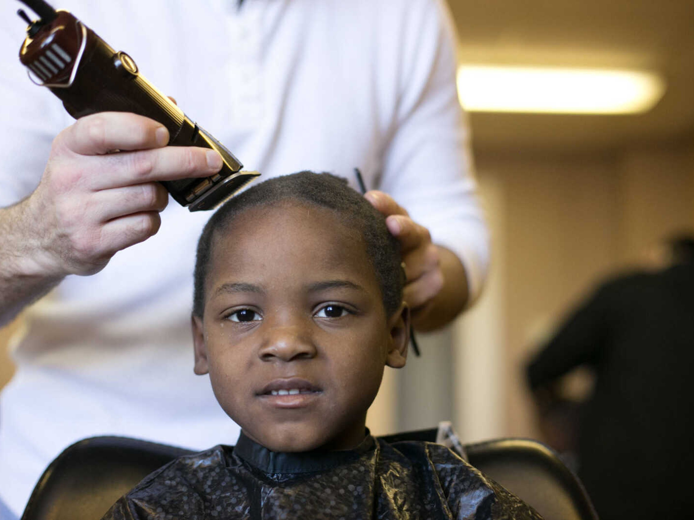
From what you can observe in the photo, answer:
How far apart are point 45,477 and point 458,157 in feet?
3.05

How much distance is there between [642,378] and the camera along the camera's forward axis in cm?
291

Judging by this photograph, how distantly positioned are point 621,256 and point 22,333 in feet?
17.1

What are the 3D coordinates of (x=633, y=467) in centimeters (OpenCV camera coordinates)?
(112, 81, 293)

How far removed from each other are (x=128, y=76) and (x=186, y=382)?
0.56m

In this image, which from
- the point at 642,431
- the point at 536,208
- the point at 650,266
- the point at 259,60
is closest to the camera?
the point at 259,60

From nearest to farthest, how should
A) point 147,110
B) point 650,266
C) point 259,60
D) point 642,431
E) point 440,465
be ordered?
point 147,110, point 440,465, point 259,60, point 642,431, point 650,266

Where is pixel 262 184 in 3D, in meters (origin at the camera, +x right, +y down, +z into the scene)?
(-0.11, -0.10, 1.01)

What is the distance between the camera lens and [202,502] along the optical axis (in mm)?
930

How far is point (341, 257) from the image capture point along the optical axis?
952 millimetres

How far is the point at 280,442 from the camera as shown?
897mm

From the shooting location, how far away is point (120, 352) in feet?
3.90

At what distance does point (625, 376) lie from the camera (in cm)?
295

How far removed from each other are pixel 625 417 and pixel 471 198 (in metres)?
1.84

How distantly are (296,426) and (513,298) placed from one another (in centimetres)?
500

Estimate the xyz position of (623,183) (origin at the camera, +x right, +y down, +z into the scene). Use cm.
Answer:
(211, -59, 570)

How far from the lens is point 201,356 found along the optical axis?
1035 mm

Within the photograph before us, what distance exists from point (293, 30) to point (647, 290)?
85.3 inches

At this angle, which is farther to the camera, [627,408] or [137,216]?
[627,408]

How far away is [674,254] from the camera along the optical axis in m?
3.19

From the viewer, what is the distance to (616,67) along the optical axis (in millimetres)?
4172

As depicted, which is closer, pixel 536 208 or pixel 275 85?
pixel 275 85
